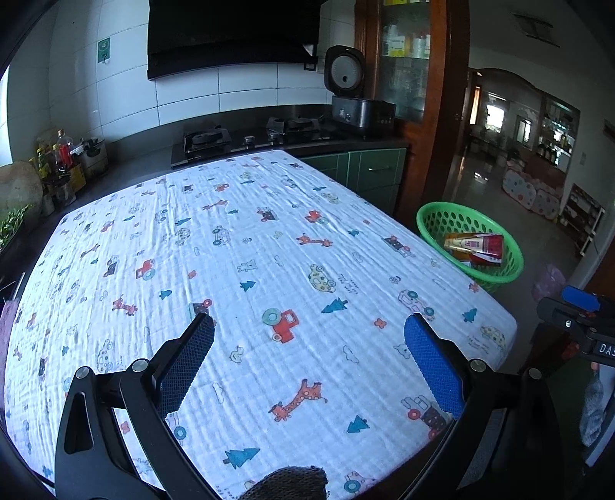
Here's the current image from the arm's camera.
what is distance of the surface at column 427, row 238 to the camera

38.5 cm

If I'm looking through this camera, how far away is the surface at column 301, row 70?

107.2 cm

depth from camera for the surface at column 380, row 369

19.4 cm

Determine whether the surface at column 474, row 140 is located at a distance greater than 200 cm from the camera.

yep

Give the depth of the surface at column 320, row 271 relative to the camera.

29.7 cm

